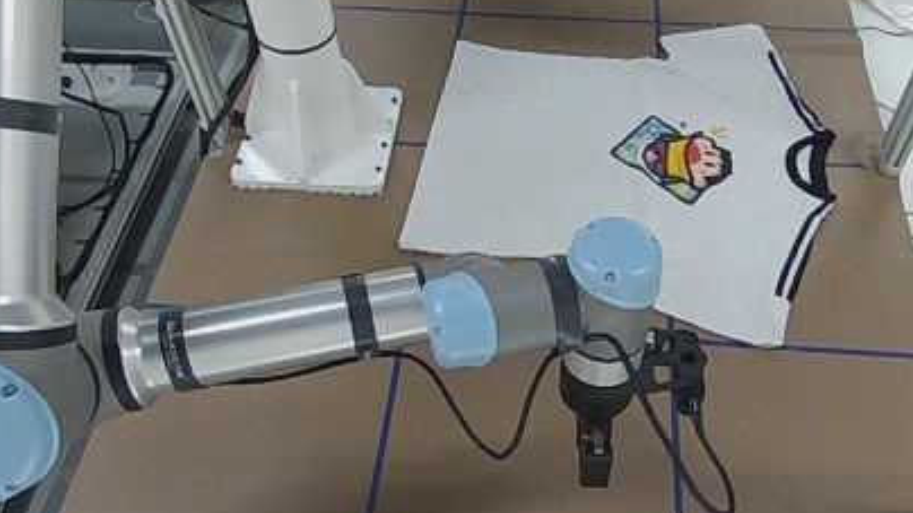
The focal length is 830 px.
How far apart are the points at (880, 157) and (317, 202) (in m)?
0.959
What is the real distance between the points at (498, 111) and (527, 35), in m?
0.259
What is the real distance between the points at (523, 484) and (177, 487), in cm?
45.6
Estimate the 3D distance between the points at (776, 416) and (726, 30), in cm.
89.8
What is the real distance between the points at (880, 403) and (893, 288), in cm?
22.3
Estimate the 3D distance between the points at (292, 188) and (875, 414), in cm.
98.1
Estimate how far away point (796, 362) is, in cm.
121.9
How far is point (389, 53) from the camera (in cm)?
163.3
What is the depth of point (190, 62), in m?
1.335
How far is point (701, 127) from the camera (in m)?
1.504
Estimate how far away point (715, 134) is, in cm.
149.4
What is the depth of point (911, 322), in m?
1.260
